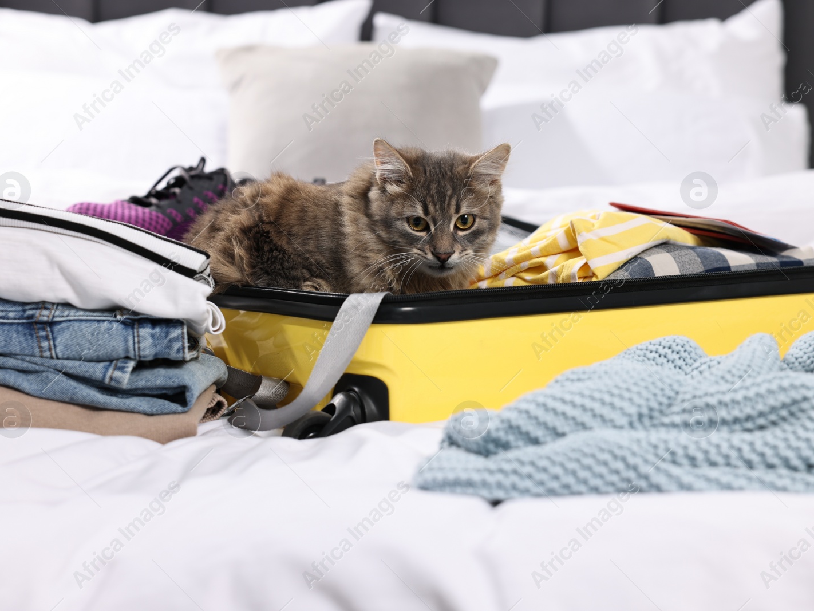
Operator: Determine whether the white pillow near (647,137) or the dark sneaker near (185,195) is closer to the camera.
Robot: the dark sneaker
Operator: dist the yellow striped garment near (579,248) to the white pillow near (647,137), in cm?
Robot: 59.5 cm
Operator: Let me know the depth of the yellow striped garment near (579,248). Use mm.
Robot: 573 mm
